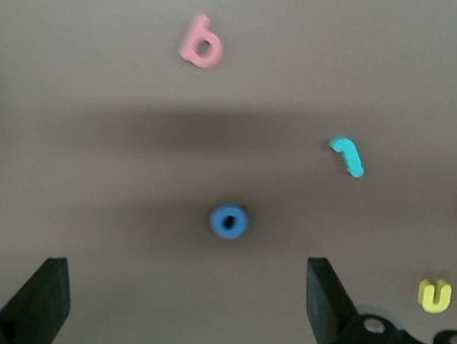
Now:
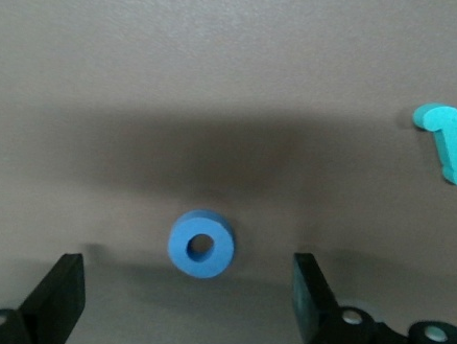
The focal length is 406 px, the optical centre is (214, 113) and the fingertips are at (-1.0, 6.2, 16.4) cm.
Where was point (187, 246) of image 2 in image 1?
[221, 222]
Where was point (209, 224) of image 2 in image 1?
[233, 210]
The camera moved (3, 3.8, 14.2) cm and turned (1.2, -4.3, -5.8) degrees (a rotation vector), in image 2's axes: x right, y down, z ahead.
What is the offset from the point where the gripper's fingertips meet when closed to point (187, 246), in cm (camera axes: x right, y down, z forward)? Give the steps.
Same point in image 1: (221, 222)
Lens distortion: small
Corrected for the turn = (221, 222) rotated by (-1.2, 4.3, 5.8) degrees = (240, 233)
Parallax in x = 240 − 187 = 53 px
Pixels from centre = 240 − 214 = 26 px
Depth = (focal length × move right − pixels from centre × move ahead) / parallax = (406 × 3 − 26 × 14.2) / 53 = (1218 − 369.2) / 53 = 848.8 / 53 = 16.0 cm
Right of the camera = (x − centre x) × depth / focal length = (187 − 214) × 16.0 / 406 = -1.1 cm
Down from the camera = (y − centre y) × depth / focal length = (246 − 113) × 16.0 / 406 = 5.2 cm
From the fingertips = (right, down, depth) − fingertips = (-1.1, 5.2, 16.0) − (-1.0, 6.2, 16.4) = (-0.1, -1.0, -0.4) cm
Would the fingertips close on that exact spot? yes
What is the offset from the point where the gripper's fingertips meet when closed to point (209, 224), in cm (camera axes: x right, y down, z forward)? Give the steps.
Same point in image 1: (233, 210)
Lens distortion: small
Corrected for the turn = (233, 210) rotated by (-1.2, 4.3, 5.8) degrees = (253, 223)
Parallax in x = 253 − 209 = 44 px
Pixels from centre = 253 − 214 = 39 px
Depth = (focal length × move right − pixels from centre × move ahead) / parallax = (406 × 3 − 39 × 14.2) / 44 = (1218 − 553.8) / 44 = 664.2 / 44 = 15.1 cm
Right of the camera = (x − centre x) × depth / focal length = (209 − 214) × 15.1 / 406 = -0.2 cm
Down from the camera = (y − centre y) × depth / focal length = (224 − 113) × 15.1 / 406 = 4.1 cm
From the fingertips = (right, down, depth) − fingertips = (-0.2, 4.1, 15.1) − (-1.0, 6.2, 16.4) = (0.8, -2.1, -1.3) cm
Would the fingertips close on that exact spot? no
